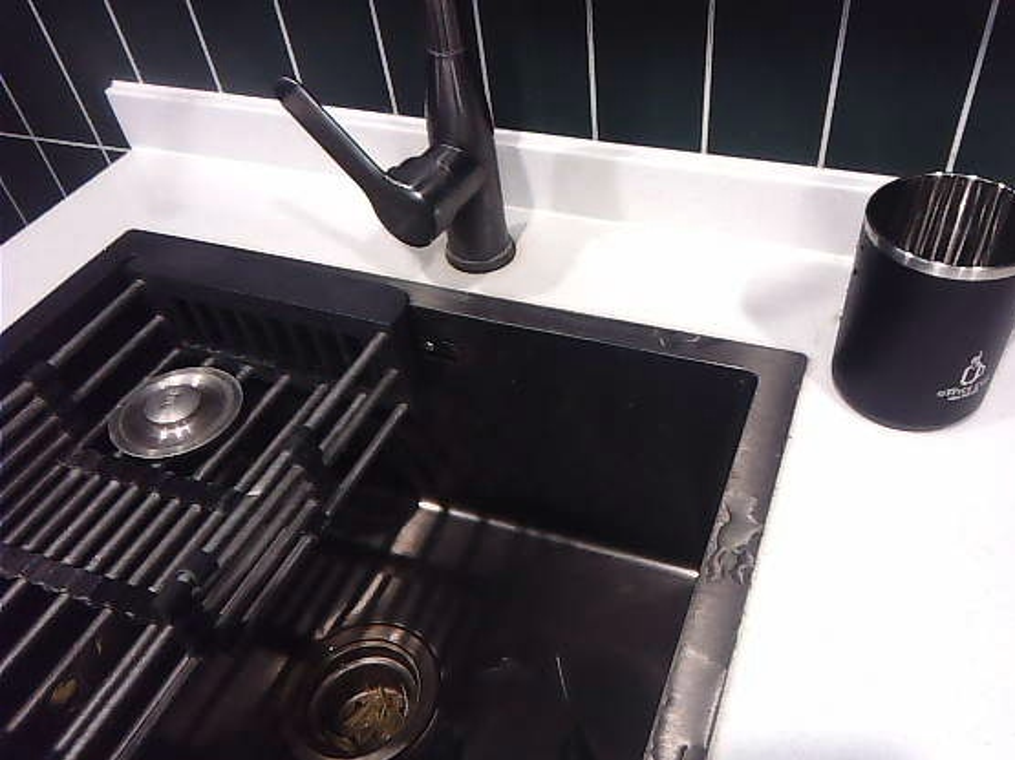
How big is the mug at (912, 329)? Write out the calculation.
True size ≈ 13.2 cm
Edges: (869, 417), (987, 180)
Size in the image = √((987 − 869)² + (417 − 180)²) = 265 px
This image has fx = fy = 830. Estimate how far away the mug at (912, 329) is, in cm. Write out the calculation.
Depth = focal length × true size ÷ size in the image = 830 × 13.2 ÷ 265 = 41.3 cm
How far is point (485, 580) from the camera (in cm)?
64.1
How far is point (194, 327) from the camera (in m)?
0.608
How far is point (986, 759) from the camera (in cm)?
33.2
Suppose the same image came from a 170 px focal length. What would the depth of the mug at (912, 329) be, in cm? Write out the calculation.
Depth = focal length × true size ÷ size in the image = 170 × 13.2 ÷ 265 = 8.5 cm
